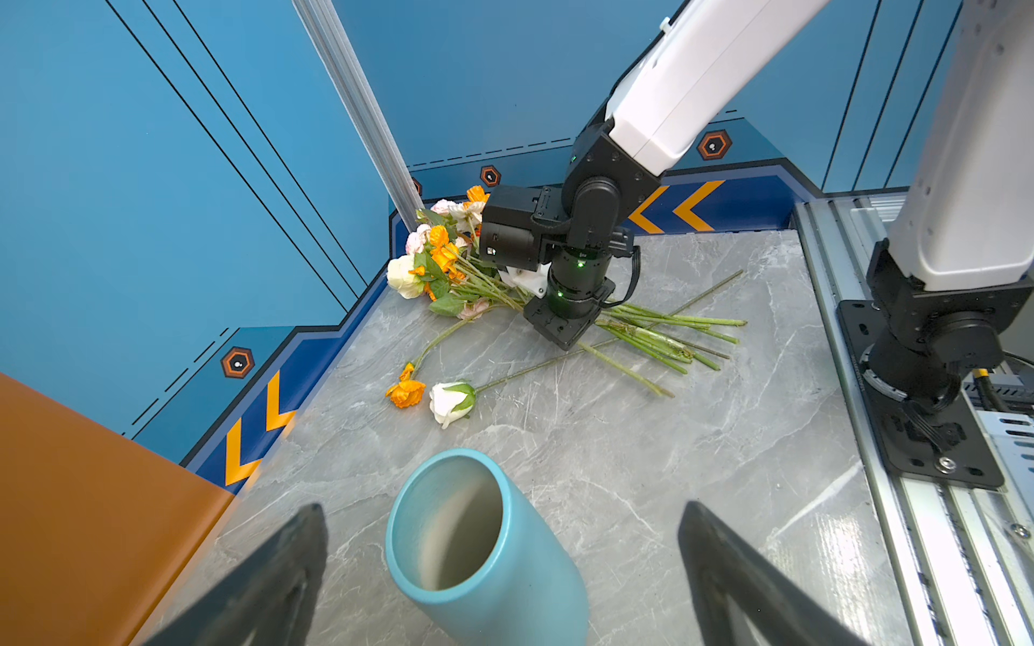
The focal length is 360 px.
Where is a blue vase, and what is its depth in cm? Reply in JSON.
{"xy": [515, 604], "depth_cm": 19.0}
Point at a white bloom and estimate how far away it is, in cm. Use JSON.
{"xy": [454, 398], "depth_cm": 46.9}
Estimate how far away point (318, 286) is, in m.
0.66
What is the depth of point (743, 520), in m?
0.33
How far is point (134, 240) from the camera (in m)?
0.43
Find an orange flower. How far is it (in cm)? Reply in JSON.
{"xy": [439, 236], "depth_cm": 58.0}
